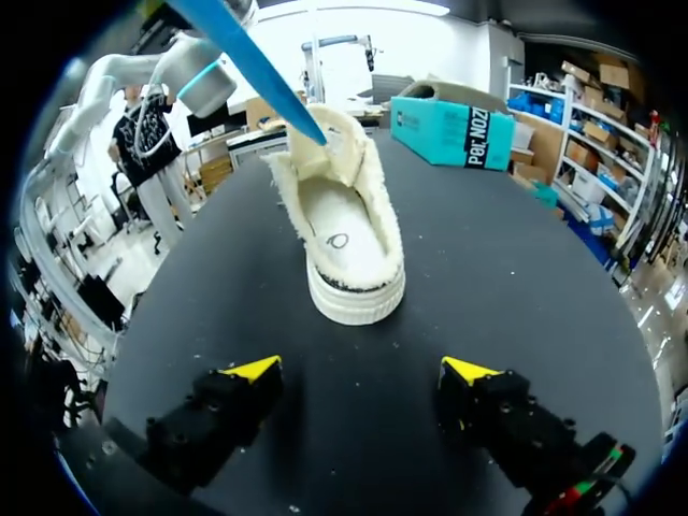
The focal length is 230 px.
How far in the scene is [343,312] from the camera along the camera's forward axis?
161mm

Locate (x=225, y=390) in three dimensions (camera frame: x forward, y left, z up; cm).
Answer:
(6.1, 4.7, -4.0)

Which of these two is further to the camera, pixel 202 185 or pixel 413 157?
pixel 202 185

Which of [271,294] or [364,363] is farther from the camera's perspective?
[271,294]

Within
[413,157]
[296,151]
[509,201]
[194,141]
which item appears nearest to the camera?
[296,151]

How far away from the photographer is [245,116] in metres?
2.19

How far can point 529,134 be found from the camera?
1253mm

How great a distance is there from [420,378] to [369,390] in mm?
35

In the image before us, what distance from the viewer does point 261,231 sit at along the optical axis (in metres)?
0.27

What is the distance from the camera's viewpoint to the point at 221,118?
2045 millimetres

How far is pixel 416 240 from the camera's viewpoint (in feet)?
0.79

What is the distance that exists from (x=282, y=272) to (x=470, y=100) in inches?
83.97

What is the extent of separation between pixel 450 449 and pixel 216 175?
3211 mm

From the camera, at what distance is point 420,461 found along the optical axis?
0.10 m

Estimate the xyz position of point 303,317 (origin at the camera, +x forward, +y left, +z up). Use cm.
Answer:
(17.6, 4.4, -3.4)

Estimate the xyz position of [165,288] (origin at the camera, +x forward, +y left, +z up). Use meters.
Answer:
(0.204, 0.243, -0.017)

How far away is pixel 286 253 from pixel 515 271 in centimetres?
24.9

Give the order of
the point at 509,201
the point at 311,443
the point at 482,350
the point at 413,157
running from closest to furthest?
the point at 311,443 → the point at 482,350 → the point at 509,201 → the point at 413,157

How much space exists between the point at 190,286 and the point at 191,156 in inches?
142.82

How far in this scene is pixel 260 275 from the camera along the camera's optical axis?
211 mm

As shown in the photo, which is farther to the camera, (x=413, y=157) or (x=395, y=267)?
(x=413, y=157)

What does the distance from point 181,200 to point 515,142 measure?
9.381 feet

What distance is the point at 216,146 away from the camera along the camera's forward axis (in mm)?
2421
